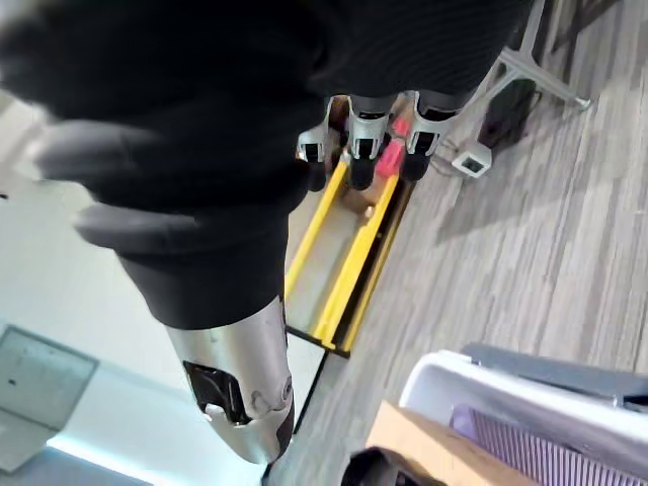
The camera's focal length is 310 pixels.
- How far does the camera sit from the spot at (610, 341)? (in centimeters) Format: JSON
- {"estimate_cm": 66.8}
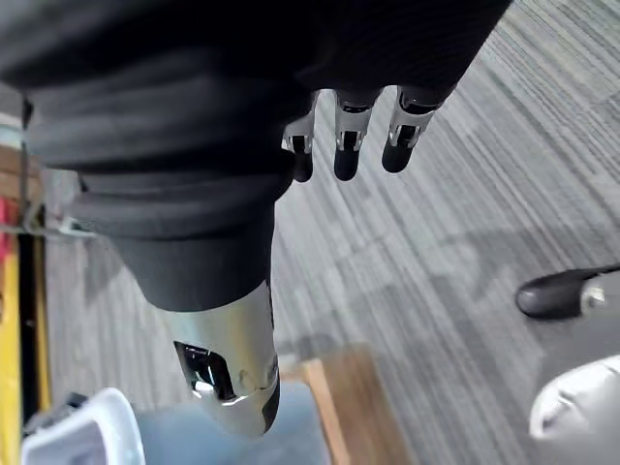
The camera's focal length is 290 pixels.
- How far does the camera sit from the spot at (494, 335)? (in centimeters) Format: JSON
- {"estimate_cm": 50.2}
